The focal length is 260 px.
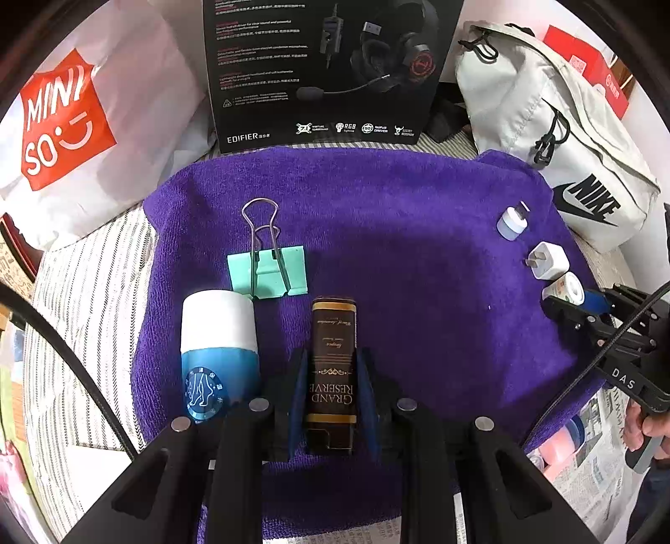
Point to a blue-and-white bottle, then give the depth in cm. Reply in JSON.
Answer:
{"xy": [219, 347], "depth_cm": 9.2}

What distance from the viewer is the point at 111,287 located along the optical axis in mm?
138

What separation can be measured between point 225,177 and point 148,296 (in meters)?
0.092

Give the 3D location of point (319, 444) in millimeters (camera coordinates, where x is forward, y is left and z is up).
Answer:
(100, 5, -68)

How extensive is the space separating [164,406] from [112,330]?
0.295 ft

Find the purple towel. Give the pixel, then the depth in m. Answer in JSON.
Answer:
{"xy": [398, 218], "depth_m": 0.177}

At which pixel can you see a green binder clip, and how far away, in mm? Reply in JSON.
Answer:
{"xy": [268, 272], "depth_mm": 132}

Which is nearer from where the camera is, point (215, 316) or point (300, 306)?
point (215, 316)

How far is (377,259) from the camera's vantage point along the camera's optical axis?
15.9 centimetres

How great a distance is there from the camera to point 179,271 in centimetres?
11.8

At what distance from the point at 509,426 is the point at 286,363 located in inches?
5.65

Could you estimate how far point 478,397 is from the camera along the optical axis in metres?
0.124

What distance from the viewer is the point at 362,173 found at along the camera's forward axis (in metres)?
0.170

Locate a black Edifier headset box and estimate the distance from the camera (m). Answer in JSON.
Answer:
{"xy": [327, 71], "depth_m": 0.155}

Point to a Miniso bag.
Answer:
(76, 126)

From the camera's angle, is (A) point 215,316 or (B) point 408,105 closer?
(A) point 215,316

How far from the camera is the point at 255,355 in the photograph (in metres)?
0.099

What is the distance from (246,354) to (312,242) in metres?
0.088

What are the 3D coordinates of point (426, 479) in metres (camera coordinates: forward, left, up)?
(0.048, -0.024, -0.047)

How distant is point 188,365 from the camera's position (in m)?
0.090

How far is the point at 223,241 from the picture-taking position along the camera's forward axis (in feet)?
0.493
